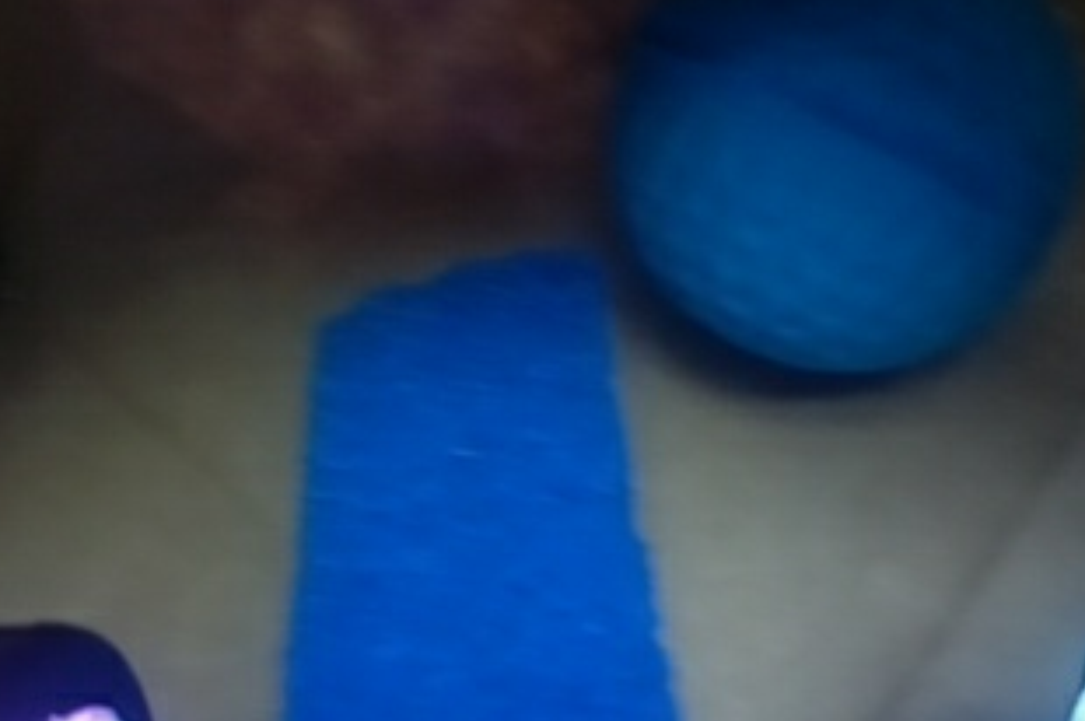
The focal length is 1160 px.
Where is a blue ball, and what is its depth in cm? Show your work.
Location: (848, 131)
Edge pixels: (622, 74), (1070, 202)
Size in the image = √((1070 − 622)² + (202 − 74)²) = 466 px
Physical size ≈ 3.8 cm
Depth = focal length × physical size / size in the image = 1160 × 3.8 / 466 = 9.5 cm
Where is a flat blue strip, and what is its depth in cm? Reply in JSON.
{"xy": [495, 691], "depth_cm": 7.8}
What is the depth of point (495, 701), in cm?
7.8
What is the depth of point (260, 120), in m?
0.13
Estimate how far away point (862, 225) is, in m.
0.09
